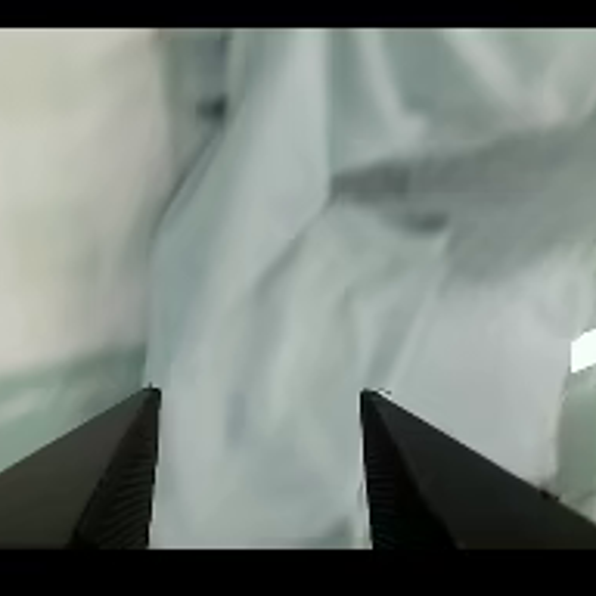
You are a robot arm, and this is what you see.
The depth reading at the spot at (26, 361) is 331 millimetres.
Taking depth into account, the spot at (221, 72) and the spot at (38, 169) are 106 millimetres apart.
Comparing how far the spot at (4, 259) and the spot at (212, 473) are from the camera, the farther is the spot at (212, 473).
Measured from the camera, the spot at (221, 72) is 368 millimetres away.
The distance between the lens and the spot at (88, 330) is 347 millimetres.
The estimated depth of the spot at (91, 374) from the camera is 353 millimetres.
